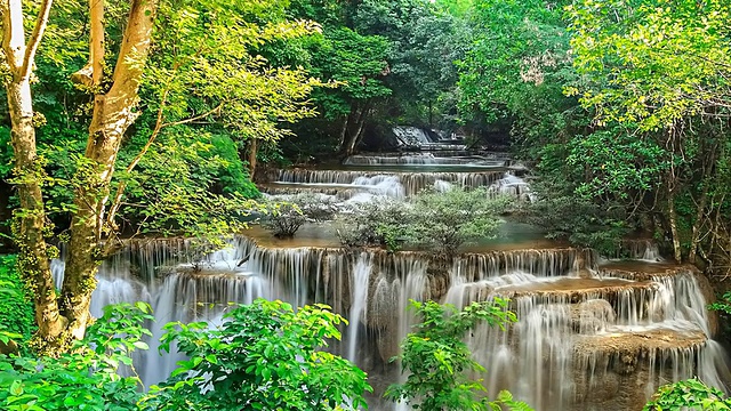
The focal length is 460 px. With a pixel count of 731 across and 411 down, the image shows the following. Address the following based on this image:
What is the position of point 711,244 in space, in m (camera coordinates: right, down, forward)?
(6.77, 0.77, 9.02)

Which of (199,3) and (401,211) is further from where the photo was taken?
(401,211)

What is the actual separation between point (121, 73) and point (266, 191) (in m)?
9.35

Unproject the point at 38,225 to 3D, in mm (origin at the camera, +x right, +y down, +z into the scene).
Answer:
(-2872, 175, 4039)

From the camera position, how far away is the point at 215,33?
4.44m

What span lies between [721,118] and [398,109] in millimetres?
14725

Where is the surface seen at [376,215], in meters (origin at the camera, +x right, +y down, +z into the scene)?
(0.21, 0.19, 8.98)

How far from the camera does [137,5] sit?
4180mm

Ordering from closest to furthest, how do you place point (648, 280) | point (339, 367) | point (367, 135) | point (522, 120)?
point (339, 367)
point (648, 280)
point (522, 120)
point (367, 135)

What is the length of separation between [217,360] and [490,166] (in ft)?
50.8

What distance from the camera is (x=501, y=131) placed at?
2228cm

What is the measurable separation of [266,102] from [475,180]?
378 inches

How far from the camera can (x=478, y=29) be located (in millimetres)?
12617

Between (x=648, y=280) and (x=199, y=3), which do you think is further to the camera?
(x=648, y=280)

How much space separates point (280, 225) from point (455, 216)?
3649mm

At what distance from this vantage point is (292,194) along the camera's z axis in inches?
477

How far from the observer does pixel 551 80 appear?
10273mm

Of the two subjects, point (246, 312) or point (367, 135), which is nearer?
point (246, 312)

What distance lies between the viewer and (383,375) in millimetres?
8148

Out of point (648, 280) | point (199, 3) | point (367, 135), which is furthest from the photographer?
point (367, 135)

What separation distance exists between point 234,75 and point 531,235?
7.93 metres

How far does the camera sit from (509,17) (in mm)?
10680

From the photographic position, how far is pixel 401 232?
8500 millimetres
